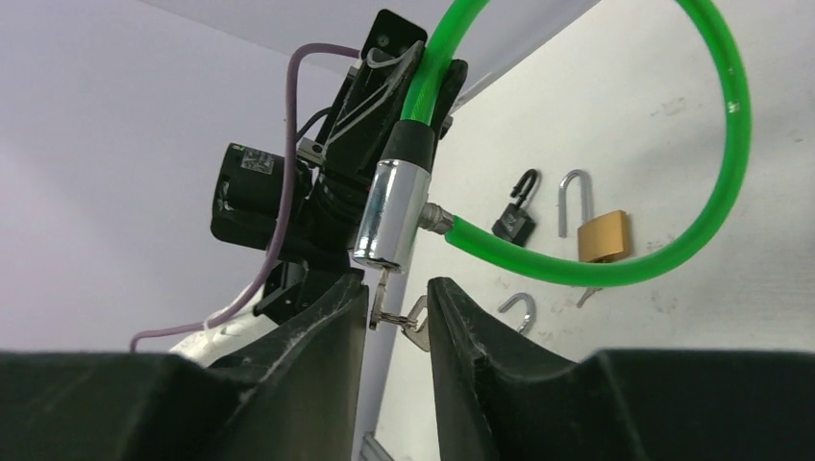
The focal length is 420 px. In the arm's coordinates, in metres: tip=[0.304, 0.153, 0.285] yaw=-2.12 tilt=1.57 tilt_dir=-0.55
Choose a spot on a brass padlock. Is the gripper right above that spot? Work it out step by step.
Brass padlock: pixel (604, 234)
Where the gripper would land: (396, 280)
Offset right in the picture ≈ -0.093 m, after correcting for the viewing angle (in raw pixels, the point is right of the landing spot)
Offset up in the picture ≈ 0.182 m
Picture right, in the arm's axes = (cos(yaw), sin(yaw)) = (cos(-2.12), sin(-2.12)) = (-0.522, -0.853)
Picture up, in the arm's axes = (-sin(yaw), cos(yaw)) = (0.853, -0.522)
Move = offset right × picture right + offset up × picture up = -0.093 × (-0.522, -0.853) + 0.182 × (0.853, -0.522) = (0.204, -0.016) m
New position = tip + move = (0.304, 0.153) + (0.204, -0.016) = (0.508, 0.137) m
Length of the move = √(0.204² + (-0.016)²) = 0.205 m
Lined up (within 0.02 m)? 0.205 ≥ 0.02, so no
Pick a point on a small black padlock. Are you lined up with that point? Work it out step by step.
Small black padlock: pixel (513, 228)
Where the gripper would land: (396, 280)
Offset right in the picture ≈ -0.206 m, after correcting for the viewing angle (in raw pixels, the point is right of the landing spot)
Offset up in the picture ≈ 0.275 m
Picture right, in the arm's axes = (cos(yaw), sin(yaw)) = (cos(-2.12), sin(-2.12)) = (-0.522, -0.853)
Picture up, in the arm's axes = (-sin(yaw), cos(yaw)) = (0.853, -0.522)
Move = offset right × picture right + offset up × picture up = -0.206 × (-0.522, -0.853) + 0.275 × (0.853, -0.522) = (0.342, 0.032) m
New position = tip + move = (0.304, 0.153) + (0.342, 0.032) = (0.646, 0.185) m
Length of the move = √(0.342² + 0.032²) = 0.343 m
Lined up (within 0.02 m)? 0.343 ≥ 0.02, so no
